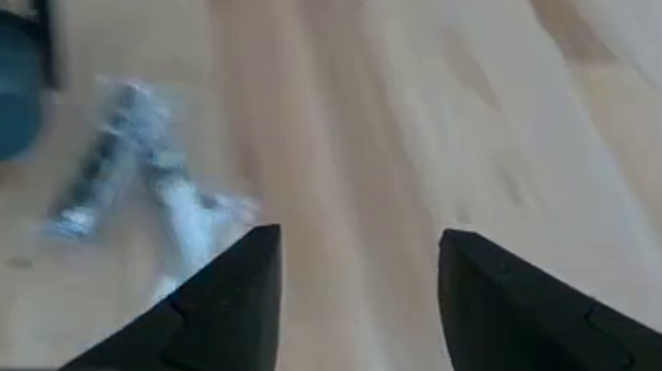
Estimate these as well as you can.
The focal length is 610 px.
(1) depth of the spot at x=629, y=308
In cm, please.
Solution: Depth: 24.9 cm.
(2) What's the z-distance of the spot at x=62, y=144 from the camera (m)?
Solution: It's about 0.256 m away.
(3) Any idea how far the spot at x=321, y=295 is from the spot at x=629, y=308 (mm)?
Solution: I get 123 mm.
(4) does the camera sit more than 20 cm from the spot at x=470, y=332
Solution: no
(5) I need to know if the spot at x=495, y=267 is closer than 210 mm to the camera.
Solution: yes
